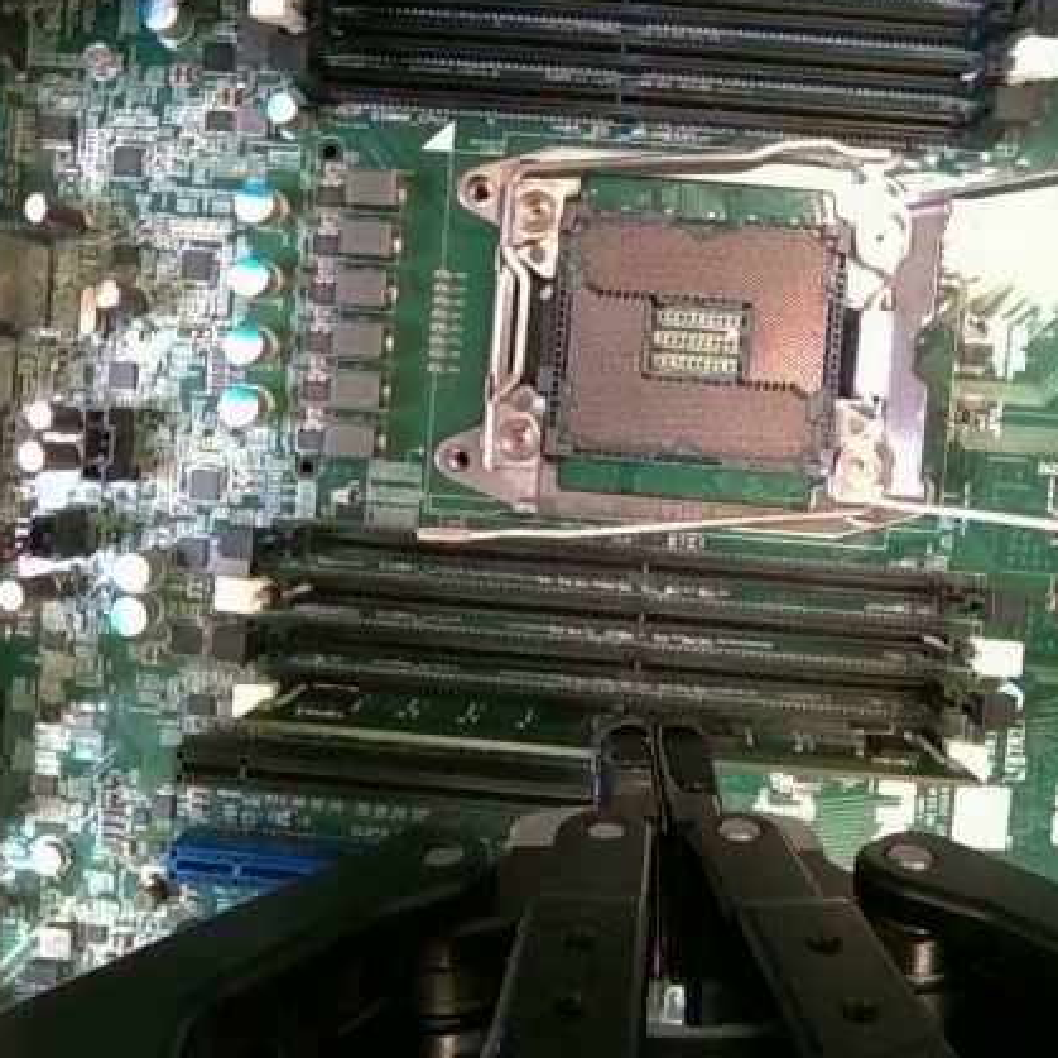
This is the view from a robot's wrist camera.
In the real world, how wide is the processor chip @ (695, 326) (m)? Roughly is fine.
About 0.06 meters, judging by the image.

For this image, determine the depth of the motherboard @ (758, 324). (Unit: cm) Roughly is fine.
Roughly 20 centimeters.

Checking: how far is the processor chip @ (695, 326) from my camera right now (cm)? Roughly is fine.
21 centimeters.

